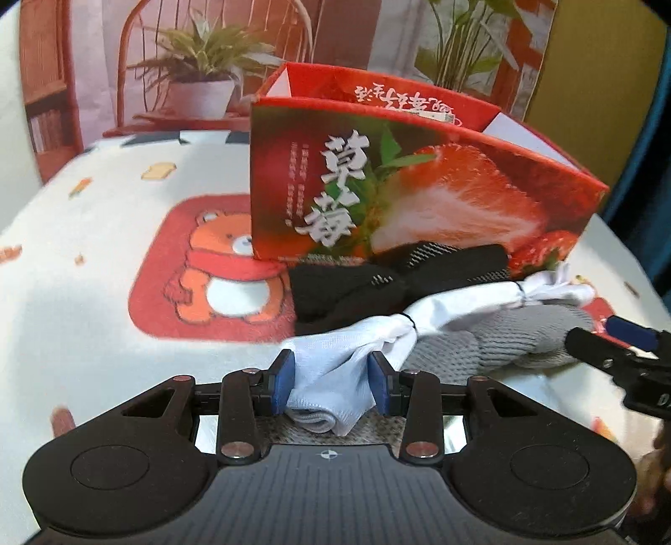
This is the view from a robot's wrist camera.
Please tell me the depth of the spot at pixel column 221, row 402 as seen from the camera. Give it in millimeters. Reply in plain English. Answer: It's roughly 80 mm from the lens.
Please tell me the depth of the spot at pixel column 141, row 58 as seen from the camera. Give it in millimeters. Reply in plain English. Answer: It's roughly 432 mm from the lens.
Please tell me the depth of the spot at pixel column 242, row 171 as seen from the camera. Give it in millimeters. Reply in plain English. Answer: It's roughly 357 mm from the lens.
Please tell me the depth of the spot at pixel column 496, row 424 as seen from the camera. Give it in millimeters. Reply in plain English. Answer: It's roughly 64 mm from the lens.
